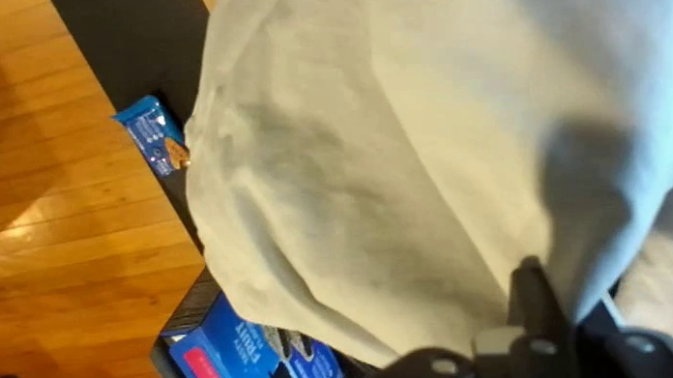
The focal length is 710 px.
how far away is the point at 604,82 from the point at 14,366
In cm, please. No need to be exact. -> 235 centimeters
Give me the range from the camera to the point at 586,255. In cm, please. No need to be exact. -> 15 centimeters
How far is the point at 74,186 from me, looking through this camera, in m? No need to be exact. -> 1.75 meters
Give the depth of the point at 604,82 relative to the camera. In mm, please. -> 150 millimeters
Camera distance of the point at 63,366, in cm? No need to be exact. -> 215 centimeters
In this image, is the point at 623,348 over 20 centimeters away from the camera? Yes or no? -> No
